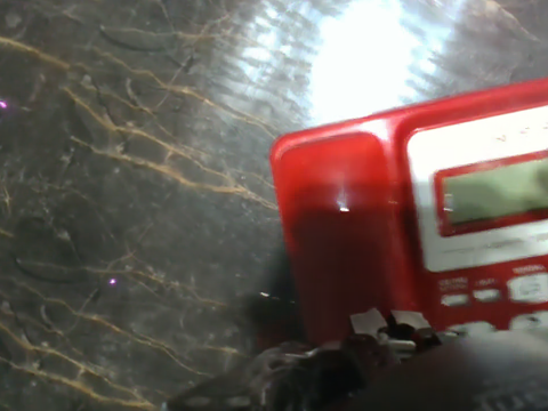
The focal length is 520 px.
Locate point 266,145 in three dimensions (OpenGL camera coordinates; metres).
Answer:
(-0.004, 0.034, -0.294)

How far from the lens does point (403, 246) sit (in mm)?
234

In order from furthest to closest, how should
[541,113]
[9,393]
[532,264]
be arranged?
[9,393] → [532,264] → [541,113]

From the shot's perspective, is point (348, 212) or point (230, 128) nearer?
point (348, 212)

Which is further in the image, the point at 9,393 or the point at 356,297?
the point at 9,393

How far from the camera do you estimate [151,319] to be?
317 millimetres

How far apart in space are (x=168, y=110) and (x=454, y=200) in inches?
6.53

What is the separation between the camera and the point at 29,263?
320mm

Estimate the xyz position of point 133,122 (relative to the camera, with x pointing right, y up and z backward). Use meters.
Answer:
(-0.080, 0.047, -0.301)

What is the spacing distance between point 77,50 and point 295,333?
205 mm

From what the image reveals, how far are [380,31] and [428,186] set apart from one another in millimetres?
103

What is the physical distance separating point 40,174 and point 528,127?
262mm

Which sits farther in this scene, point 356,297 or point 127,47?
point 127,47

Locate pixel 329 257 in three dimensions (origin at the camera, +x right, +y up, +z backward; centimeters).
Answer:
(2.6, -2.4, -23.8)

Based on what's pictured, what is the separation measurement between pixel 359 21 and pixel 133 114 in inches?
5.38

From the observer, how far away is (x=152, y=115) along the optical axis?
0.981ft

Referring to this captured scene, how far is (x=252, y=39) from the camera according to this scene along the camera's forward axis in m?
0.286

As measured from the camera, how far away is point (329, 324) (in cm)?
24.6

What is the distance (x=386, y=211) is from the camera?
0.758 feet

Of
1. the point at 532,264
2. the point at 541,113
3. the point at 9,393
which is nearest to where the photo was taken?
the point at 541,113

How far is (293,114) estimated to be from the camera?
0.951 feet

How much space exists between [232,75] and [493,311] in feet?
0.602

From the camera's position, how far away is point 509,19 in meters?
0.271
